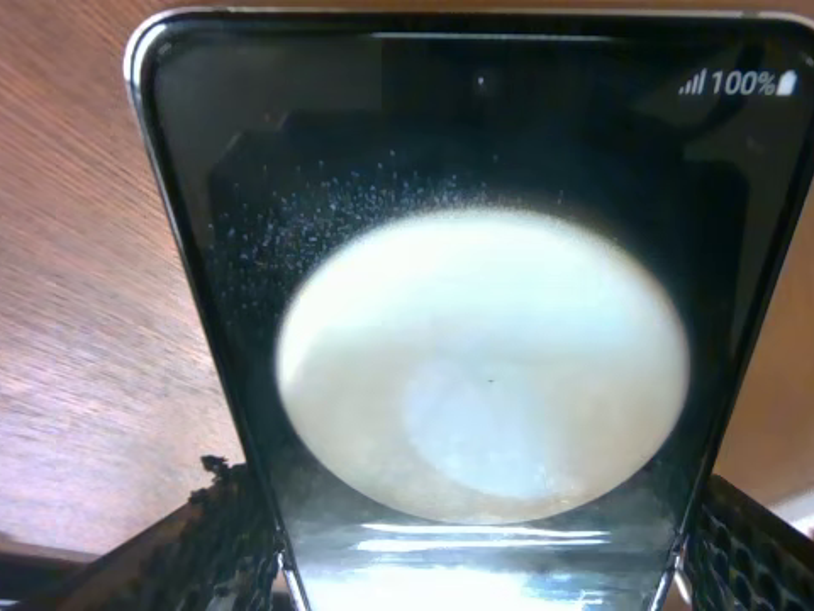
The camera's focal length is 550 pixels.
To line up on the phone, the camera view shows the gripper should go up.
